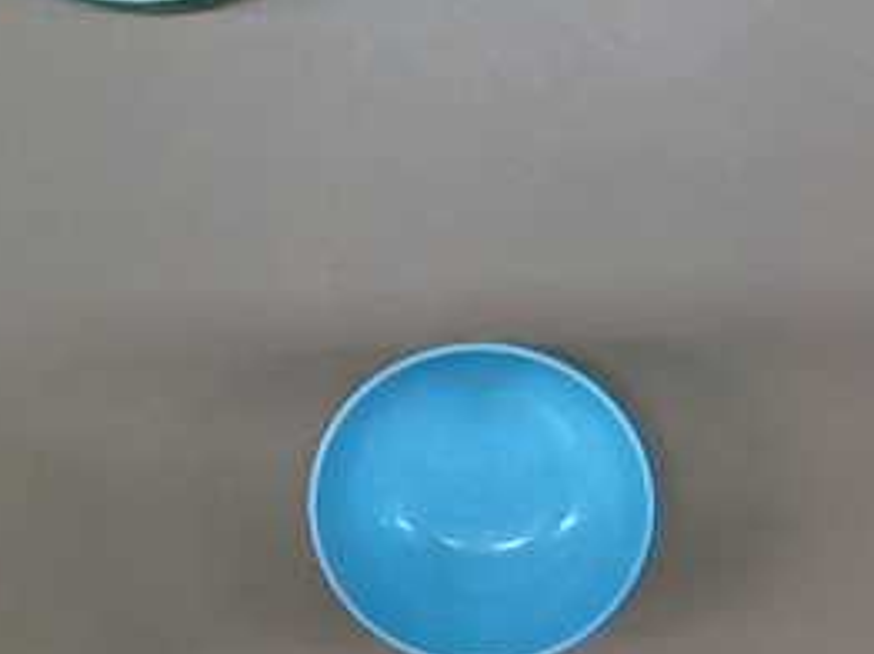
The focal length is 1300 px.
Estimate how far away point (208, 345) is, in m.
0.535
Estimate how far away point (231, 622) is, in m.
0.567
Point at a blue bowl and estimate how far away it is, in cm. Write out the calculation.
Position in the image: (478, 505)
Edge pixels: (308, 507), (652, 507)
Size in pixels = 652 − 308 = 344 px
Real size ≈ 13.5 cm
Depth = focal length × real size ÷ size in pixels = 1300 × 13.5 ÷ 344 = 51.0 cm
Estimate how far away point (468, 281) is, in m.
0.533
